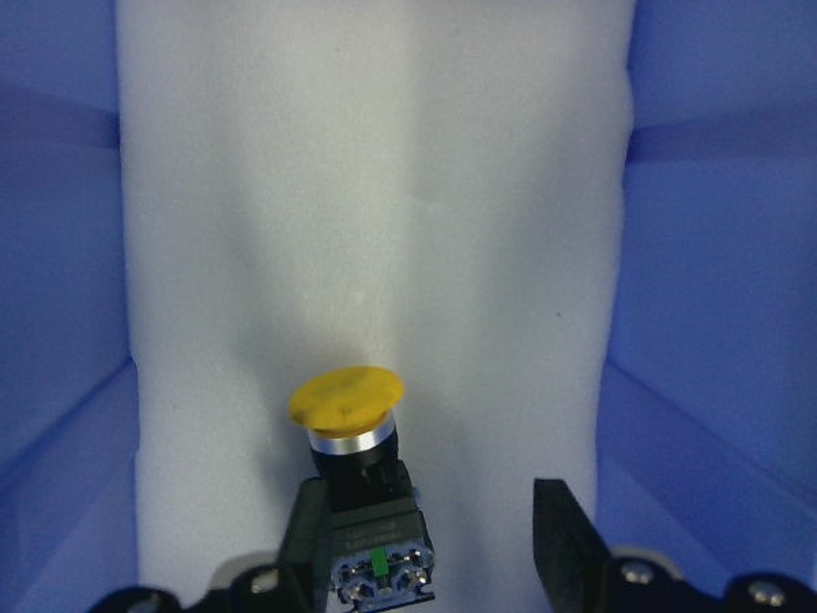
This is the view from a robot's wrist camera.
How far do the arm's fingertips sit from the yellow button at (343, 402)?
5.5 centimeters
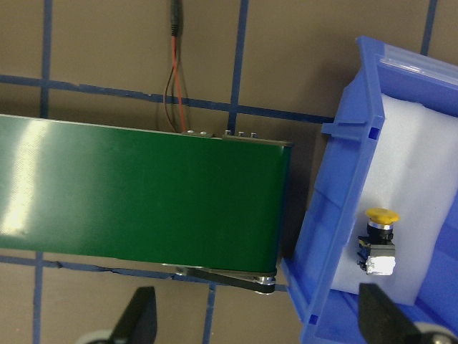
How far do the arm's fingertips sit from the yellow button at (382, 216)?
29.5 centimeters
